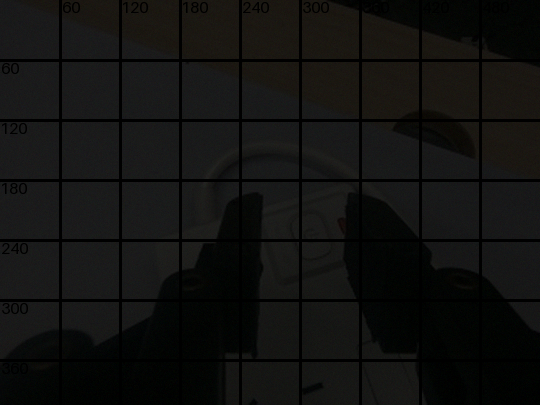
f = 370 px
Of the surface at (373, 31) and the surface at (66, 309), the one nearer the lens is the surface at (66, 309).
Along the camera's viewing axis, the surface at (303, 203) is 14.5 cm out.
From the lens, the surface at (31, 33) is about 21.3 cm away.
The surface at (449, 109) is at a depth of 21.5 cm.
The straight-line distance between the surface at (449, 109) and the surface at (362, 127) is 6.8 cm.
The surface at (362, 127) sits 18.7 cm from the camera.
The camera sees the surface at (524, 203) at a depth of 17.1 cm.
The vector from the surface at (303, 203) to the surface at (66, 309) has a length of 11.2 cm.
